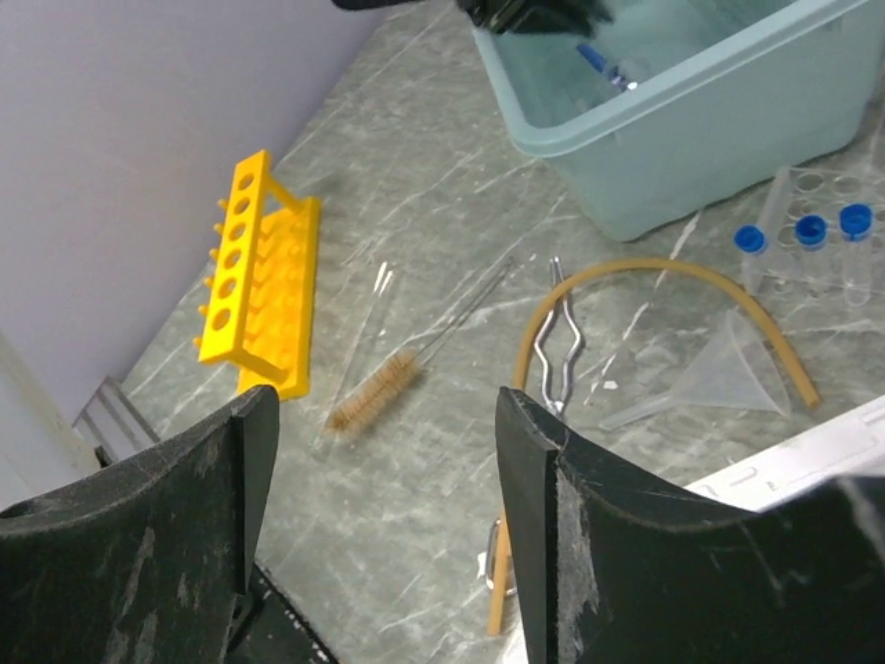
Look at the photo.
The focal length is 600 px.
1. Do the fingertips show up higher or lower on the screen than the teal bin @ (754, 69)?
lower
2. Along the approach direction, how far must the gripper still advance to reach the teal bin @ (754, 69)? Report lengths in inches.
8.4
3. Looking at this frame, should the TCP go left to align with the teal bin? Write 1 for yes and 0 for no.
0
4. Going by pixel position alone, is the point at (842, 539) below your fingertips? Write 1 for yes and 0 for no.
1
